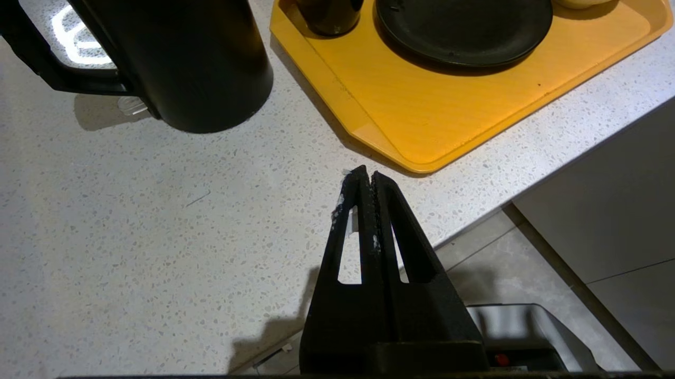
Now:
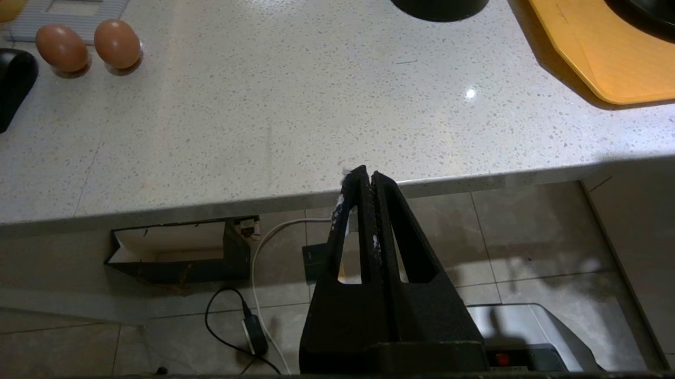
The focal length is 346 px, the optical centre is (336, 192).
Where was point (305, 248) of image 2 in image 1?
hidden
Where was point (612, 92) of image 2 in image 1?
[423, 154]
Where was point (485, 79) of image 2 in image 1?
[292, 187]
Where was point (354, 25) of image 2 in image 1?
[126, 169]
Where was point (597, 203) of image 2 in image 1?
hidden
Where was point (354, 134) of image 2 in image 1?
[155, 329]
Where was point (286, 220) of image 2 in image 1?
hidden
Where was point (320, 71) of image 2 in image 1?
[96, 252]
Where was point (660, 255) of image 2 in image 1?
[549, 201]
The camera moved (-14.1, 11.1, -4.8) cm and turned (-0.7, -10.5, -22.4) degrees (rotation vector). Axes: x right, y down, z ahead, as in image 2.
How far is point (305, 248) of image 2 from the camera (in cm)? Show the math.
In image 1: hidden, so can't triangulate
Depth by eye ≈ 115.7 cm
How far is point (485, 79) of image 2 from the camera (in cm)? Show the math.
In image 1: (292, 187)
Lens distortion: small
Corrected for the turn = (292, 187) rotated by (0.7, 10.5, 22.4) degrees = (360, 179)
Shift in x = 360 - 485 = -125 px
Pixels from centre = 360 - 336 = 24 px
Depth = (focal length · move right - pixels from centre · move ahead) / shift = (346 · (-14.1) - 24 · (-4.8)) / (-125) = (-4878.6 - (-115.2)) / (-125) = -4763.4 / (-125) = 38.1 cm
